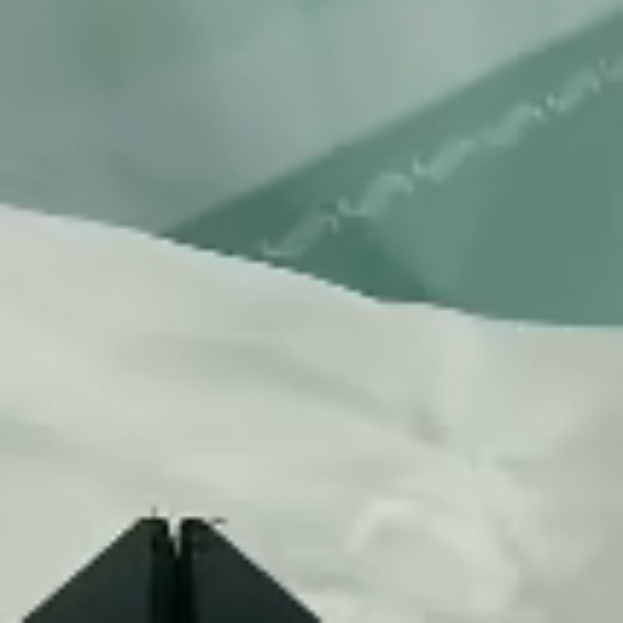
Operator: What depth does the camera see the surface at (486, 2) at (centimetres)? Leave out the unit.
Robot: 45.4
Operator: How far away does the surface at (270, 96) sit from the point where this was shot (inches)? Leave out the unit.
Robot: 15.6
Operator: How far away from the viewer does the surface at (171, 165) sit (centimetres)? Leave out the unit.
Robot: 37.4
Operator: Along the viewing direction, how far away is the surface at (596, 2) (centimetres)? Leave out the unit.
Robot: 49.6
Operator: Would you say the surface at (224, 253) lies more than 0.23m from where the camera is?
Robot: Yep
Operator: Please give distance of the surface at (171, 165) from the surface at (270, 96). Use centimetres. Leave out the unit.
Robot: 4.0
